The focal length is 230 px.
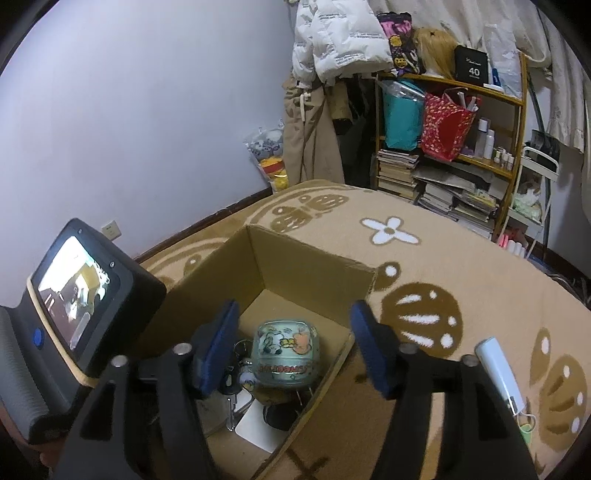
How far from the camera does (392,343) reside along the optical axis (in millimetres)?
74

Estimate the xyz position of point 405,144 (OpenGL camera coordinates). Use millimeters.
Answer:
(492, 446, -849)

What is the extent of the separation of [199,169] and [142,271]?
1.134 metres

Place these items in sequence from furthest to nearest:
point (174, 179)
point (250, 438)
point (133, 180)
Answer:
point (174, 179) → point (133, 180) → point (250, 438)

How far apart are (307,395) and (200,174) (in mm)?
1152

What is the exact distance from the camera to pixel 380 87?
782 millimetres

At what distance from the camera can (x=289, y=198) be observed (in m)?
0.548

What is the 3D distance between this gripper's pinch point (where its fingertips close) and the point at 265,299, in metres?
0.169

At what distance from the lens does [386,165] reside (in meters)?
0.986

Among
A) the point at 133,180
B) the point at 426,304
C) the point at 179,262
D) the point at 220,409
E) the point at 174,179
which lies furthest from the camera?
the point at 174,179

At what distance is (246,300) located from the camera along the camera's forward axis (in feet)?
0.903

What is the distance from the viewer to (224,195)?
1.224 m

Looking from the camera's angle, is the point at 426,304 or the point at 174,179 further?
the point at 174,179

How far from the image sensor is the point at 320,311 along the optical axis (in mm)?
261

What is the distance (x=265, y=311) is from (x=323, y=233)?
176 mm

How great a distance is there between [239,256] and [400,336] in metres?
0.206

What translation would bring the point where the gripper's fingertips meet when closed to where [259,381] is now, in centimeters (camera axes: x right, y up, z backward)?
(-2.9, -7.1, -2.5)

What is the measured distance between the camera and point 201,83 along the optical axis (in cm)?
84.7

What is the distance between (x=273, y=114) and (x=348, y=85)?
18.40 inches

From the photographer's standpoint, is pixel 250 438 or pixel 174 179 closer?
pixel 250 438

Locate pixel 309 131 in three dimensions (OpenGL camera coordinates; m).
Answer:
(0.073, 0.552, -1.008)

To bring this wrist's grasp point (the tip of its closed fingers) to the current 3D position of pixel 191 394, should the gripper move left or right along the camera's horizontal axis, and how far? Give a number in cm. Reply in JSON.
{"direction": "left", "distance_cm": 3.4}

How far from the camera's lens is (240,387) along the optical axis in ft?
0.618

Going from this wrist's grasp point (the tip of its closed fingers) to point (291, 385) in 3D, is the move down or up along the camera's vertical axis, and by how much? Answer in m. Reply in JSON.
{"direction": "down", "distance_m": 0.068}

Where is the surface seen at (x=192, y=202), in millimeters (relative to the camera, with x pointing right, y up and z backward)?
(-544, 230, -1117)

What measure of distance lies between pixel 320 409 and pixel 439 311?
0.187 m
